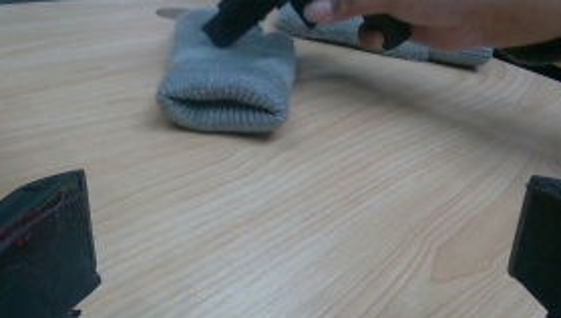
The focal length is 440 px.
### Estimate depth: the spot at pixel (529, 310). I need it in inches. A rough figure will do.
Close to 7 inches.

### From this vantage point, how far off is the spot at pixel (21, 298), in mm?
Around 64 millimeters.

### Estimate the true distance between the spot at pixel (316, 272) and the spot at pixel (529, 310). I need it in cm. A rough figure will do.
Straight line: 9 centimeters.

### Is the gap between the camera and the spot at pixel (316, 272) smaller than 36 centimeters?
yes

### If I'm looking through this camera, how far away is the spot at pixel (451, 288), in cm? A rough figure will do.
Approximately 19 centimeters.

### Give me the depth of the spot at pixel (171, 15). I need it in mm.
Depth: 489 millimeters.

